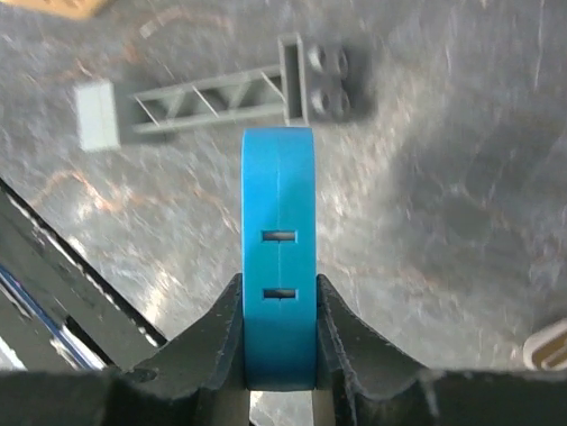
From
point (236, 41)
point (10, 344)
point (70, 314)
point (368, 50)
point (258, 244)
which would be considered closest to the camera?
point (258, 244)

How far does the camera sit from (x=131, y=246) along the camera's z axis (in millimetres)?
288

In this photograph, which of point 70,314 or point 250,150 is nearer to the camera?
point 250,150

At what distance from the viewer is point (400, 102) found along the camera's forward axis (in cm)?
19.0

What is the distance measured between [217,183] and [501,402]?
220 millimetres

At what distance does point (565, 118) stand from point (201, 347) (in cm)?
14.2

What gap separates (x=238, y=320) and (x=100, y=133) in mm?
167

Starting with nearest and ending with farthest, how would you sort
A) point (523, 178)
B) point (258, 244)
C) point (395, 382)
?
point (395, 382)
point (258, 244)
point (523, 178)

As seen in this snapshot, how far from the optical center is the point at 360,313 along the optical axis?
0.694ft

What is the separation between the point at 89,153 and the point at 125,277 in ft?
0.257

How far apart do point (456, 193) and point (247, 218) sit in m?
0.105

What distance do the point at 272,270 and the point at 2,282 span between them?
342mm

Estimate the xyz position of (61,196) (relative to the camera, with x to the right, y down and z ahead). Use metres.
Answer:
(-0.146, -0.011, 0.320)

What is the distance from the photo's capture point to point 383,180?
0.198m

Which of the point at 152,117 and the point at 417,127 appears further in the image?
the point at 152,117

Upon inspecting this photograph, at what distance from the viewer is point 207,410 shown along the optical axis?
70 millimetres

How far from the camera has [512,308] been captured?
17.7 centimetres

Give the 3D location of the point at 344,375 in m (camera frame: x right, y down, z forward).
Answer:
(0.010, 0.027, 0.078)

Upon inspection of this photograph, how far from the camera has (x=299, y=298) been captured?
0.106 meters

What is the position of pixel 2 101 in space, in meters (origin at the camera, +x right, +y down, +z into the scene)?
(-0.195, -0.077, 0.341)

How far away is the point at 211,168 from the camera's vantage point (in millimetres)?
246

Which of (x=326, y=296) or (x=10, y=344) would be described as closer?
(x=326, y=296)

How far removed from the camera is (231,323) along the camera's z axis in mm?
104
